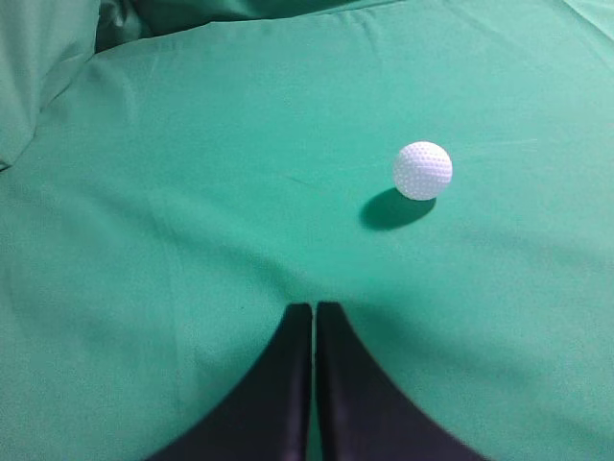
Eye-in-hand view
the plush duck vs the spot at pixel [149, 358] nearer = not in the image
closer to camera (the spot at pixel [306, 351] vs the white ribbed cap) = not visible
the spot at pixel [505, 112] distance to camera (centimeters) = 40.4
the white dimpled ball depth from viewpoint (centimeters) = 31.3
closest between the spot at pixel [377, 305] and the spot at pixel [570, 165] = spot at pixel [377, 305]
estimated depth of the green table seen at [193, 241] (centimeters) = 32.6
